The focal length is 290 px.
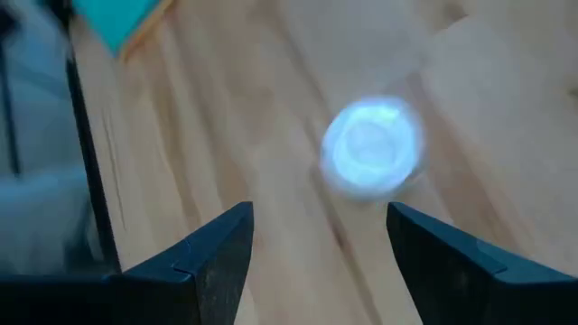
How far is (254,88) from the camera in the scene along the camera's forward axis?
0.287m

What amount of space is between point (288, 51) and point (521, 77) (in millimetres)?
189

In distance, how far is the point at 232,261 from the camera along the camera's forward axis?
0.081 meters

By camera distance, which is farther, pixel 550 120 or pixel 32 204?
pixel 32 204

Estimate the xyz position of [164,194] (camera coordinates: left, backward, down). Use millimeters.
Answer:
(136, -306, 33)

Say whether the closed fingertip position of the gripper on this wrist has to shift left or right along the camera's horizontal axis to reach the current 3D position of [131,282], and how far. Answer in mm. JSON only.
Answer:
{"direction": "left", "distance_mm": 33}

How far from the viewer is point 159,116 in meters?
0.324

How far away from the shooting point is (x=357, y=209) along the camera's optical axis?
23.8 cm

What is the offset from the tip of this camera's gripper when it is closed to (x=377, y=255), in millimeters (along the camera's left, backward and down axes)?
(-54, -119, 54)

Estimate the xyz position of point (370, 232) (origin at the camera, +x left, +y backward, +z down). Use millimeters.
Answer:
(-61, -232, 55)

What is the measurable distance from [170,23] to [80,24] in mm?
161

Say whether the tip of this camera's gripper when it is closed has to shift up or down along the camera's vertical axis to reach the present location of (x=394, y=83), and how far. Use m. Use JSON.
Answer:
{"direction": "up", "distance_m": 0.084}

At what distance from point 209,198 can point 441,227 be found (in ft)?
0.787

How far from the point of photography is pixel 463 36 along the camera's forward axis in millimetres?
228

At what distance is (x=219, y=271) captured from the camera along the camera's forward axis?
72 millimetres

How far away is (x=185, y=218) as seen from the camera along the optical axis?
0.293 meters

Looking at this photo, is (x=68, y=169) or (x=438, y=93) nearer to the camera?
(x=438, y=93)

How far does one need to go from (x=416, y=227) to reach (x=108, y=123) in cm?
37.7

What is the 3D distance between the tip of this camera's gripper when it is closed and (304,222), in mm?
146

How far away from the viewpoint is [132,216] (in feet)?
1.039

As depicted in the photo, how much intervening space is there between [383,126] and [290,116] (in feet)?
0.481

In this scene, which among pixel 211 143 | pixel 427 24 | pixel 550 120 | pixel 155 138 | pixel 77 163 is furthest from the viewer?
pixel 77 163

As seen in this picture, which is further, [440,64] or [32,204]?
[32,204]

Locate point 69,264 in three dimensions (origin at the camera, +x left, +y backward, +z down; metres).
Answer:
(0.245, -0.316, 0.111)

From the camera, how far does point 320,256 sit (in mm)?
243

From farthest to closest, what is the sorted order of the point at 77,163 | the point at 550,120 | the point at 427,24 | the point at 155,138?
the point at 77,163, the point at 155,138, the point at 427,24, the point at 550,120

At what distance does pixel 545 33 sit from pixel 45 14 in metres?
0.557
